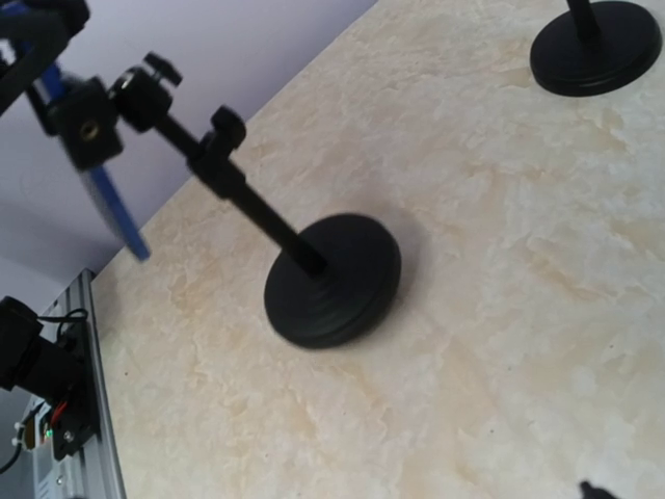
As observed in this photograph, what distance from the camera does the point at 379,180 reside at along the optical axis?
0.475 meters

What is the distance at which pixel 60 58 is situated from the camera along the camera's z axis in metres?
0.607

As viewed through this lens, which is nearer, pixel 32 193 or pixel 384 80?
pixel 384 80

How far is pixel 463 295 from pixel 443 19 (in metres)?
0.373

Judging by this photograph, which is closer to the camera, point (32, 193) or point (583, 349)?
point (583, 349)

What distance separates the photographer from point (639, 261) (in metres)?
0.291

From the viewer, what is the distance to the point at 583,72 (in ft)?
1.264

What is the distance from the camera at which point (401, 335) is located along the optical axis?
36.5 centimetres

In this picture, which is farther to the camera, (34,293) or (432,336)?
(34,293)

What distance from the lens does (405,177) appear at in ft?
1.499

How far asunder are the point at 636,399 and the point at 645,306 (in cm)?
5.6

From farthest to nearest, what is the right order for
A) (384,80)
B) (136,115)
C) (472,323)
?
(384,80) → (472,323) → (136,115)

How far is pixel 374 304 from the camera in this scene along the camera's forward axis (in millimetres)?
353

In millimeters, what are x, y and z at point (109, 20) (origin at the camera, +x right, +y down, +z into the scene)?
(-275, -290, 610)

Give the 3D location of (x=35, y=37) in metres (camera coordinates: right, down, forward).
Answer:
(-0.121, -0.088, 0.195)

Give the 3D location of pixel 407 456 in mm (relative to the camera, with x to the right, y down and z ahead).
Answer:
(49, 126, 309)

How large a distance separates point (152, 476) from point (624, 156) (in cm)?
45.1

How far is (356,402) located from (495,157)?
218mm

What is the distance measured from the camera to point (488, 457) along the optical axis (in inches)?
11.03

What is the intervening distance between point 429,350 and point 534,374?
0.074 meters

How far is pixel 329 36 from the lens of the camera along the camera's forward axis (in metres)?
0.748

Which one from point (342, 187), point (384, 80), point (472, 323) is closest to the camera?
point (472, 323)

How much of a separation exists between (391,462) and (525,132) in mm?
270
